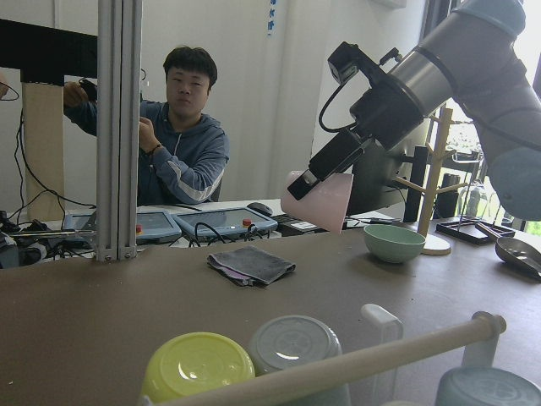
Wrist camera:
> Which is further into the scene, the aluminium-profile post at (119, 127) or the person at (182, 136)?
person
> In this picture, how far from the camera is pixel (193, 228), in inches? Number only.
45.7
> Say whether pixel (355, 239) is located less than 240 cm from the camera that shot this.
yes
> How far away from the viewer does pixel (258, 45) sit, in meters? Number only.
2.832
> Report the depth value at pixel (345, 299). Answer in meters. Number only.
0.663
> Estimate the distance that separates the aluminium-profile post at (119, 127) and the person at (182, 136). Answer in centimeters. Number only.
81.7
